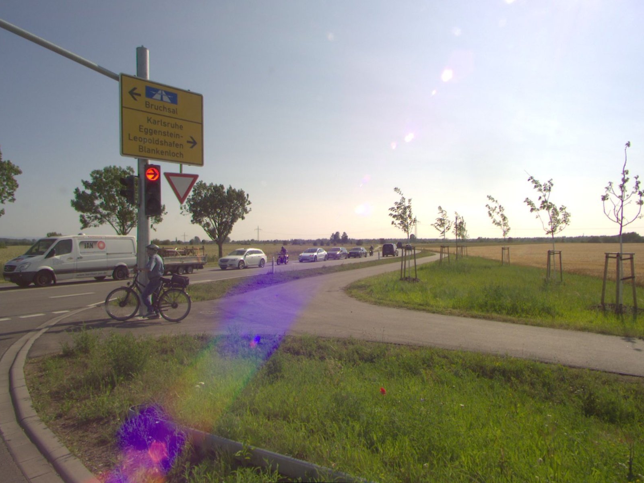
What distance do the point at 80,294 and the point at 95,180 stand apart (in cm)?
2621

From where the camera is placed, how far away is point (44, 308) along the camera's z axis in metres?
9.91

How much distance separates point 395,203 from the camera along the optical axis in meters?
21.8

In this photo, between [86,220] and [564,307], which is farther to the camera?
[86,220]

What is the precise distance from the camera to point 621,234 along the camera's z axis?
12644 mm

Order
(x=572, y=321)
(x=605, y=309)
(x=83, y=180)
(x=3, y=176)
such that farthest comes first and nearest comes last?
(x=83, y=180)
(x=3, y=176)
(x=605, y=309)
(x=572, y=321)

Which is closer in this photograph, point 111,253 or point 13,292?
point 13,292

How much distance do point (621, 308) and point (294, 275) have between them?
14.6 meters

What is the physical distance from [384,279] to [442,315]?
31.8ft

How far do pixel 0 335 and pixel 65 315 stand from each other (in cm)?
195

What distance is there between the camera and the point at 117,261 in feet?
65.6

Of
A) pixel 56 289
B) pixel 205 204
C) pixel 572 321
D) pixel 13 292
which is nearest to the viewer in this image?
pixel 572 321

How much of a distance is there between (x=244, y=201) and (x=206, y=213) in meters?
5.64

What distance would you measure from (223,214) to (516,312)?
135 feet

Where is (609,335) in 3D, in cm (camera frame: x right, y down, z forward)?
(629, 199, 890)

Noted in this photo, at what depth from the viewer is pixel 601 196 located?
41.5ft

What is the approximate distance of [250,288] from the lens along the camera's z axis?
16804mm

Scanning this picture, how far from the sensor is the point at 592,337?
8.52m

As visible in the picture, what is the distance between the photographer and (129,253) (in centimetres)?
2063

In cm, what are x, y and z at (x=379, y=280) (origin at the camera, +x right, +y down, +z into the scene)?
(282, 188, 1962)

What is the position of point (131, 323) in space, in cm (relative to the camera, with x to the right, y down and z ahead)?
(-410, 168, 828)

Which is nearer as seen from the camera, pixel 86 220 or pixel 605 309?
pixel 605 309

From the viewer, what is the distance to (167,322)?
8.61 metres
